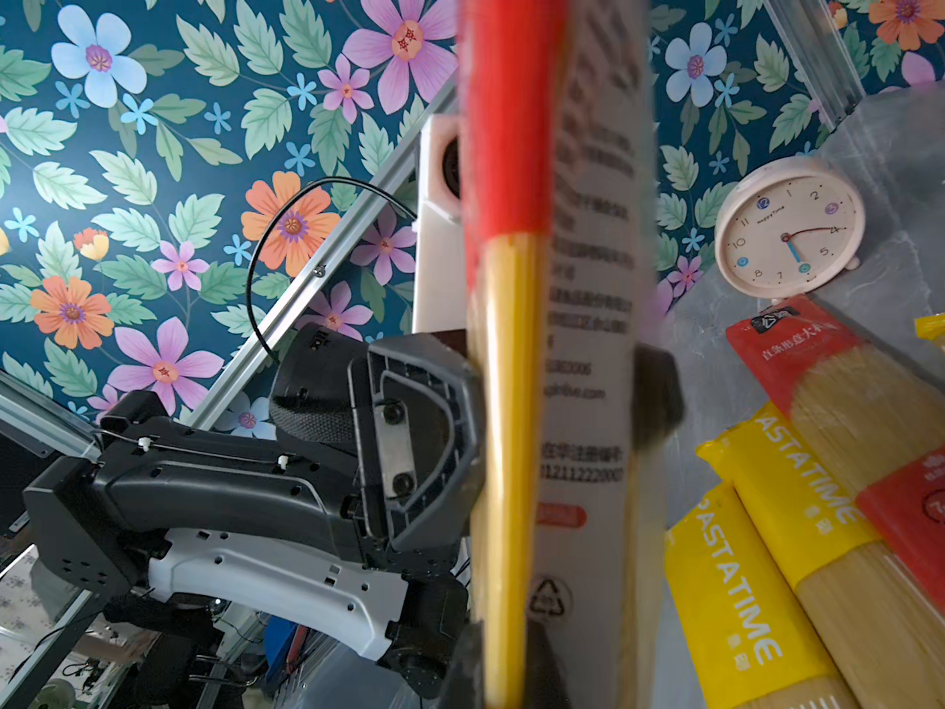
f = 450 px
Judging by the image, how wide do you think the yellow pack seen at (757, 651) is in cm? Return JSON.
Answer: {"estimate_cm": 7.7}
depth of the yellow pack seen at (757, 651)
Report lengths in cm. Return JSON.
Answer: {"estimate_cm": 29.3}
